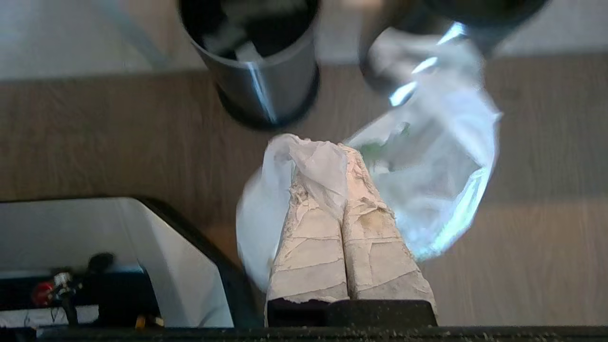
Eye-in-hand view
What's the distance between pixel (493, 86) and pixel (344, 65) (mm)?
approx. 369 mm
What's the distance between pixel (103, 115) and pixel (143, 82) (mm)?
approx. 114 mm
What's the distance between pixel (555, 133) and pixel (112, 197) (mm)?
approx. 945 mm
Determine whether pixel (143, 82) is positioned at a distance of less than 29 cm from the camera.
no
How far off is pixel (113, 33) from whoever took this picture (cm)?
approx. 71.2 cm
